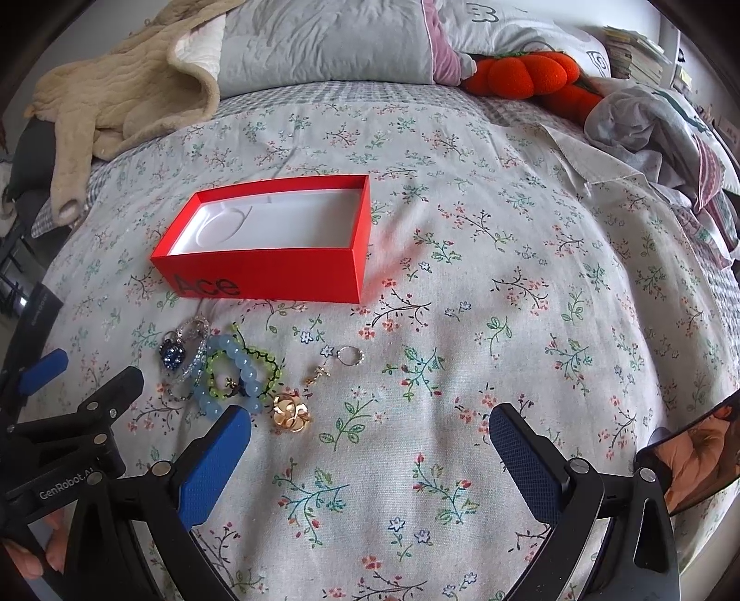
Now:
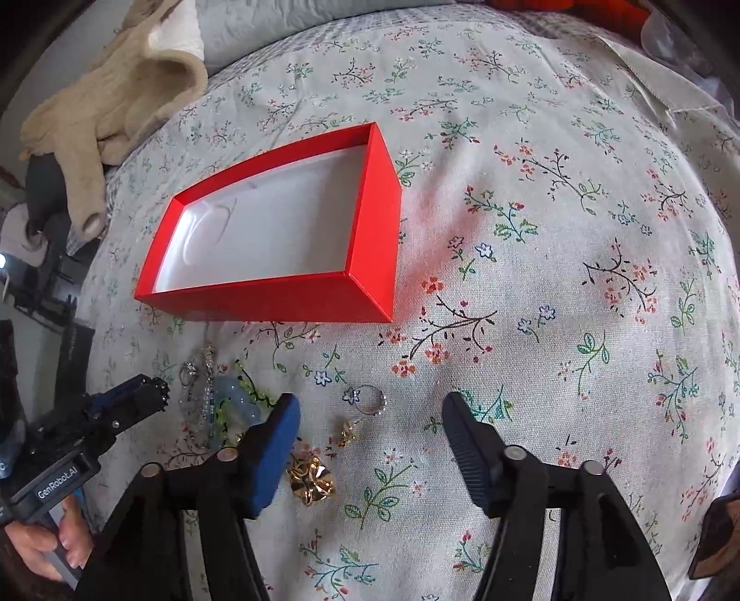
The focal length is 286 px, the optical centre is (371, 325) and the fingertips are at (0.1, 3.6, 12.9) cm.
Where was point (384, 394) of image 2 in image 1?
[361, 352]
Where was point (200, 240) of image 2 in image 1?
[212, 232]
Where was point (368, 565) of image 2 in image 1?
[340, 487]
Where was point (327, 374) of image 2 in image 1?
[311, 334]
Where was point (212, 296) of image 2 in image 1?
[233, 262]
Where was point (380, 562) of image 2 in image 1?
[351, 482]
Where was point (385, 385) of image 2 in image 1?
[353, 344]
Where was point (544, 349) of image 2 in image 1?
[463, 325]
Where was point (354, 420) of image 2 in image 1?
[327, 366]
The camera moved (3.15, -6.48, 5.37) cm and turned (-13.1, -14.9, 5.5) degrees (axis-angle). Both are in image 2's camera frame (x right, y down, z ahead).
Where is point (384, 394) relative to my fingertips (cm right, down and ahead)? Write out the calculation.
Same point in image 1: (361, 352)
Lens distortion: small
Without the rotation = (361, 352) rotated by (13.1, 14.9, -5.5) degrees = (436, 283)
Shift in y = 283 - 394 = -111 px
Pixels from centre = 283 - 325 = -42 px
Depth = (focal length * move down - pixels from centre * move ahead) / shift = (286 * (-6.48) - (-42) * 5.37) / (-111) = (-1853.28 - (-225.54)) / (-111) = -1627.74 / (-111) = 14.7 cm
Right of the camera = (x - centre x) * depth / focal length = (384 - 371) * 14.7 / 286 = 0.7 cm
Down from the camera = (y - centre y) * depth / focal length = (394 - 325) * 14.7 / 286 = 3.5 cm
From the fingertips = (right, down, depth) - fingertips = (0.7, 3.5, 14.7) - (0.1, 3.6, 12.9) = (0.6, -0.1, 1.8) cm
Between the fingers? no
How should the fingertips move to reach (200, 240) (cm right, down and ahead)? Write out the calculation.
Same point in image 1: (212, 232)
Lens distortion: large, but it has little effect on this depth
Without the rotation = (212, 232) rotated by (13.1, 14.9, -5.5) degrees = (278, 180)
Shift in x = 278 - 200 = 78 px
Pixels from centre = 278 - 371 = -93 px
Depth = (focal length * move right - pixels from centre * move ahead) / shift = (286 * 3.15 - (-93) * 5.37) / 78 = (900.9 - (-499.41)) / 78 = 1400.31 / 78 = 18.0 cm
Right of the camera: about -12.9 cm
Down from the camera: about -6.4 cm
From the fingertips = (right, down, depth) - fingertips = (-12.9, -6.4, 18.0) - (0.1, 3.6, 12.9) = (-13.0, -10.0, 5.1) cm
Between the fingers? no
